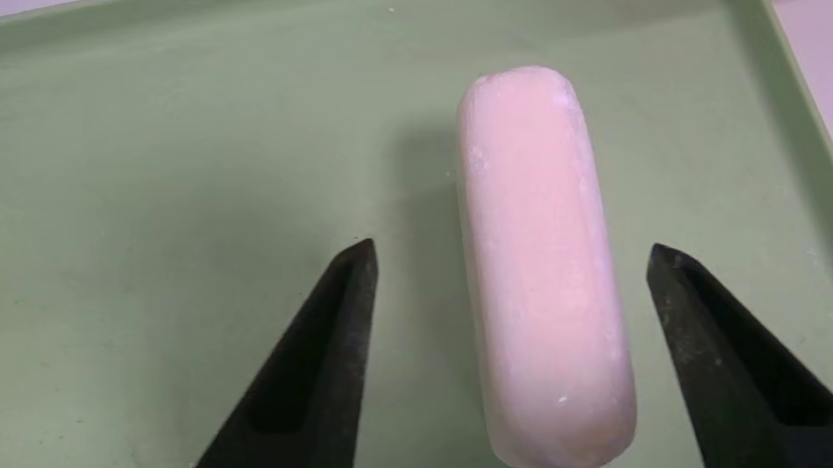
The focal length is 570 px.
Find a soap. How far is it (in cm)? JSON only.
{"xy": [553, 346], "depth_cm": 10.7}
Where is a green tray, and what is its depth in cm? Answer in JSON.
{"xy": [172, 134], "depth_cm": 18.0}
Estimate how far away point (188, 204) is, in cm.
17.5
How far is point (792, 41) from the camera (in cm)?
19.6
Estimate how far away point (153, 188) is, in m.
0.176
